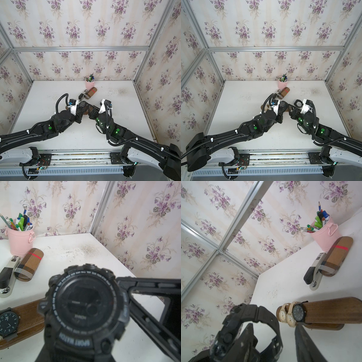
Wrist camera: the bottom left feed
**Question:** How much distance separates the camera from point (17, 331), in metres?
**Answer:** 0.206 metres

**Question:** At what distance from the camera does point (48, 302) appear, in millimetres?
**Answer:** 62 millimetres

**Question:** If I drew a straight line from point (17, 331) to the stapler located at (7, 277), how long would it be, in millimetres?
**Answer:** 158 millimetres

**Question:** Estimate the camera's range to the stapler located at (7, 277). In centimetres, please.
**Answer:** 28.9 centimetres

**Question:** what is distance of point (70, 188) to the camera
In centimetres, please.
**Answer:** 55.2 centimetres

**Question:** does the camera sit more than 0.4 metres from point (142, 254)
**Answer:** Yes

